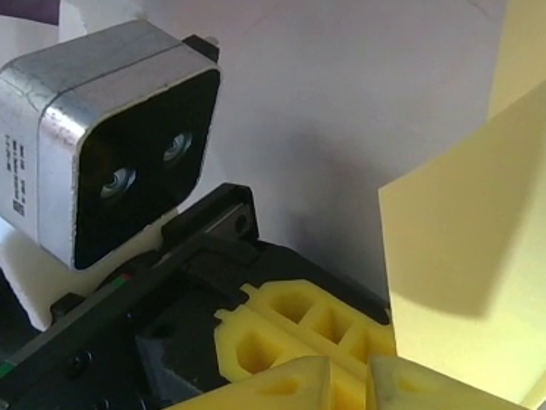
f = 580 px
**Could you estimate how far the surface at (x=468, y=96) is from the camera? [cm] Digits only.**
13.6

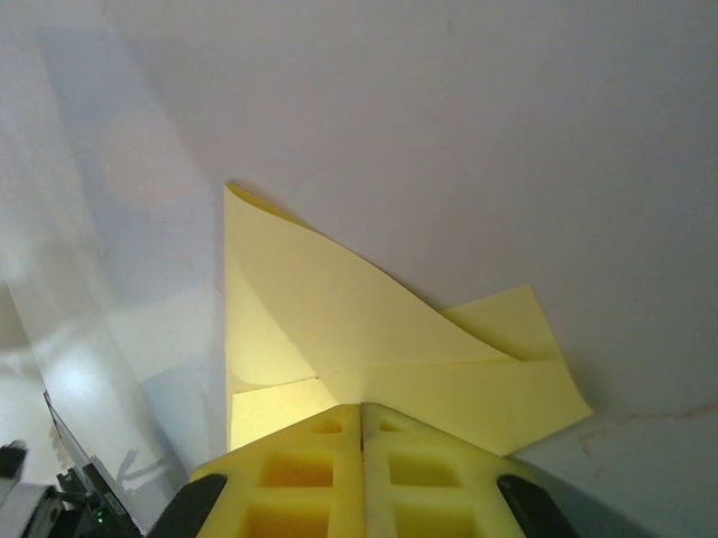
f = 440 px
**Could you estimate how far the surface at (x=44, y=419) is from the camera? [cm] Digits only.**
63.1

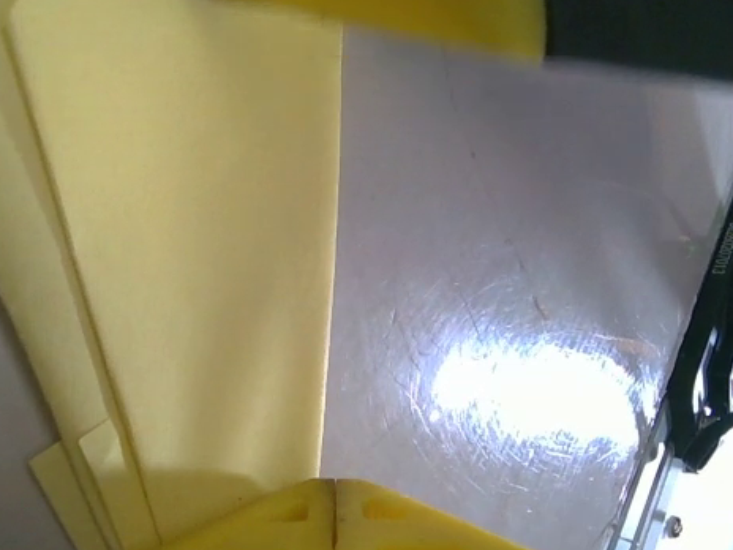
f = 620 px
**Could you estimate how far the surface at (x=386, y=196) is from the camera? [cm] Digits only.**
10.4

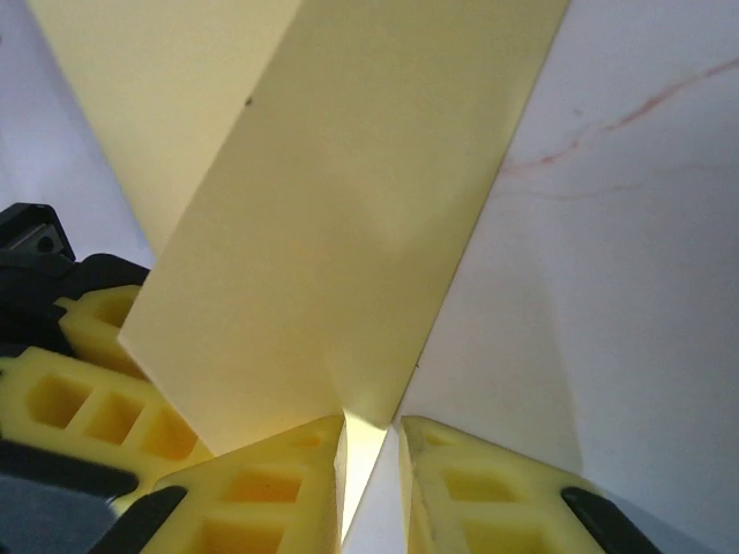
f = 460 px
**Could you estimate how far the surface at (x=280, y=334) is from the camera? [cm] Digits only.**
8.4

